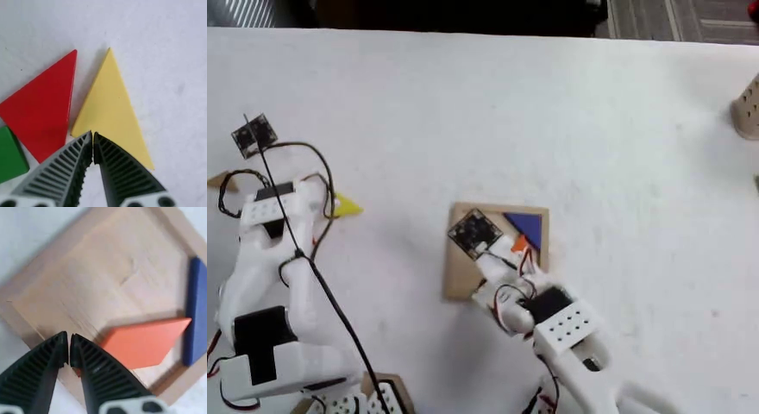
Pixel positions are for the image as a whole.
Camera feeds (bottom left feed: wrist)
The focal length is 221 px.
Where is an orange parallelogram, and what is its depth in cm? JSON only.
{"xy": [141, 341], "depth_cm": 14.2}
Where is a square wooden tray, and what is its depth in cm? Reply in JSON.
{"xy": [66, 278], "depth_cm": 14.2}
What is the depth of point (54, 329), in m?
0.140
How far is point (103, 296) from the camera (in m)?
0.143
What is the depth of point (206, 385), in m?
0.146
